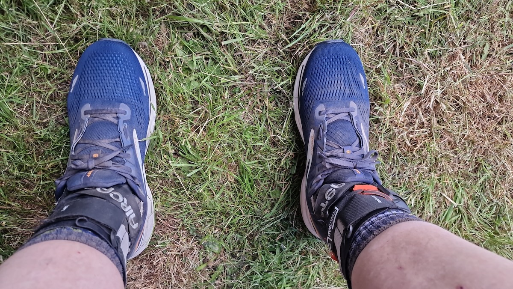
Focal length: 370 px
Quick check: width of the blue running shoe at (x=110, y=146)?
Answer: 104 mm
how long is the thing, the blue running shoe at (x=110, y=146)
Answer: 303 mm
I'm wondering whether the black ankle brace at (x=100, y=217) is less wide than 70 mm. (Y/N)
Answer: N
